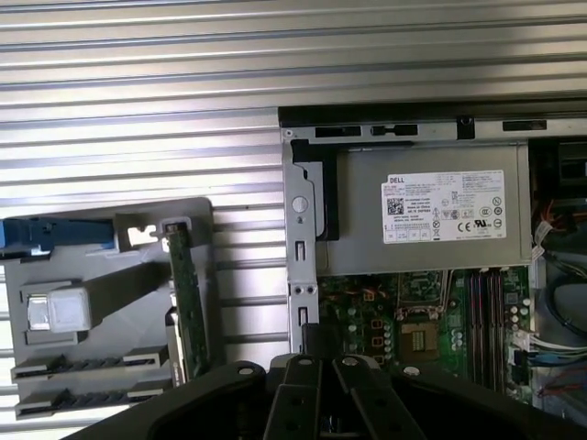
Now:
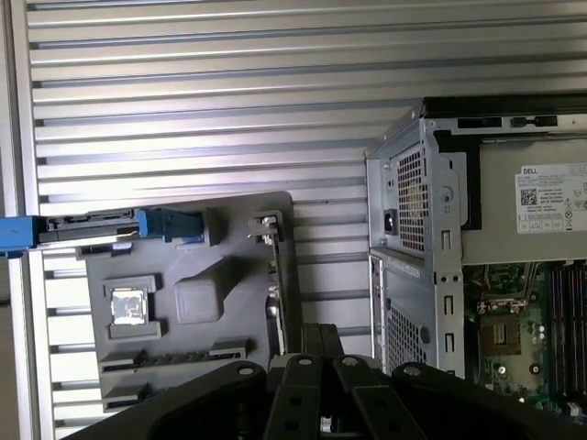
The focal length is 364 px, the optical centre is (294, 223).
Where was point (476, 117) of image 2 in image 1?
[334, 126]
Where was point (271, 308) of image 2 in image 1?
[173, 315]
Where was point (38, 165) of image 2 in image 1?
out of view
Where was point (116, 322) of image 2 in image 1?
[33, 328]
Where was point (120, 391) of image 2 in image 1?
[37, 398]
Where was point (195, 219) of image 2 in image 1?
[104, 226]
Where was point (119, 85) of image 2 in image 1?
[38, 91]
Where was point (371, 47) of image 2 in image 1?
[289, 52]
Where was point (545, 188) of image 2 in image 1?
[412, 197]
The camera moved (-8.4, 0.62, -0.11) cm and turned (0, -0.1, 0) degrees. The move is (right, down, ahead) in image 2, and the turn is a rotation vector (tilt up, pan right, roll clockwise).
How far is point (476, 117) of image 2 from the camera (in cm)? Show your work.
Same point in image 1: (334, 126)
Lens distortion: small
With the camera's turn undone = (334, 126) rotated by (0, 0.1, 0) degrees = (335, 126)
Shift in x = 335 - 476 = -141 px
Pixels from centre = 335 - 294 = 41 px
Depth = (focal length * move right - pixels from centre * move ahead) / shift = (364 * (-8.4) - 41 * (-0.11)) / (-141) = (-3057.6 - (-4.51)) / (-141) = -3053.09 / (-141) = 21.7 cm
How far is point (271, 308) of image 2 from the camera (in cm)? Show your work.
Same point in image 1: (173, 315)
Lens distortion: small
With the camera's turn undone = (173, 315) rotated by (0, 0.1, 0) degrees = (174, 315)
Shift in x = 174 - 271 = -97 px
Pixels from centre = 174 - 294 = -120 px
Depth = (focal length * move right - pixels from centre * move ahead) / shift = (364 * (-8.4) - (-120) * (-0.11)) / (-97) = (-3057.6 - 13.2) / (-97) = -3070.8 / (-97) = 31.7 cm
